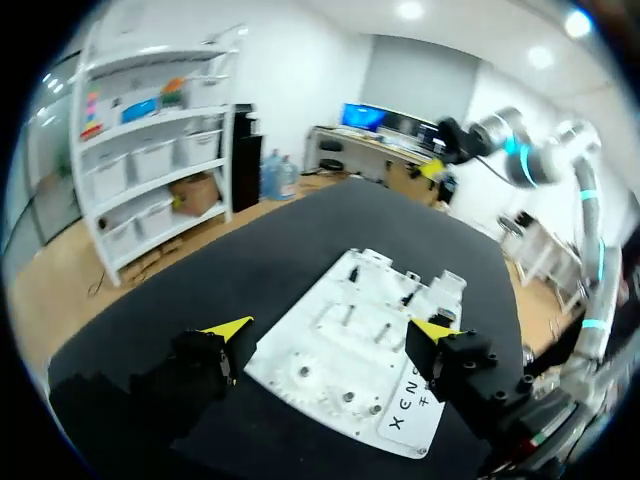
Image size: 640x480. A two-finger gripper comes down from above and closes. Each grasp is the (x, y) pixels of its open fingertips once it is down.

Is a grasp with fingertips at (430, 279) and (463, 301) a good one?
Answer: Yes

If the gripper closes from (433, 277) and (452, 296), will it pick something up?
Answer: No

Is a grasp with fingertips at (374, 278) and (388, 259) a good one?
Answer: Yes

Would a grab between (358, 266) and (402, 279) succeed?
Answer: No

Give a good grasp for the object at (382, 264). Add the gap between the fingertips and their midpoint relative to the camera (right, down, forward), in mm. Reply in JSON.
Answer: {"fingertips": [[356, 252], [395, 274]], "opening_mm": 89, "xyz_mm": [88, 36, 398]}

